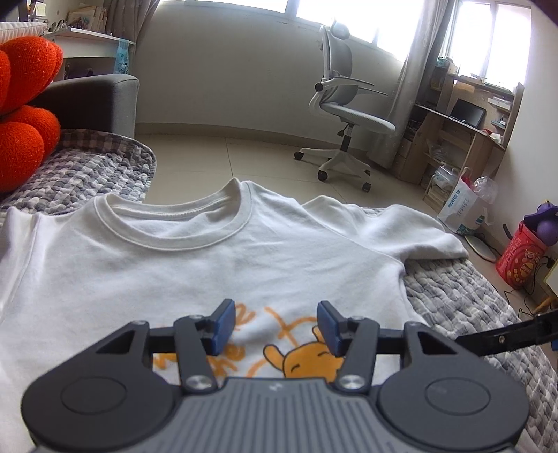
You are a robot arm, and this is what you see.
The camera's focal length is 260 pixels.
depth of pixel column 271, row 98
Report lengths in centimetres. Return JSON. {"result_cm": 180.1}
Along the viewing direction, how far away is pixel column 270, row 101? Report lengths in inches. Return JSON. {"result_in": 71.6}
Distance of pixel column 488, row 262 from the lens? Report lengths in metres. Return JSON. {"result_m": 1.253}
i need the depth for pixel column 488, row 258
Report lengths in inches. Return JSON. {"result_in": 49.6}
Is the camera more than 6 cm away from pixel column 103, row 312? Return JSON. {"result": true}
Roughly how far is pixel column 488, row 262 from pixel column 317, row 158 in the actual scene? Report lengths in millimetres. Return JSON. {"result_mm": 1402}
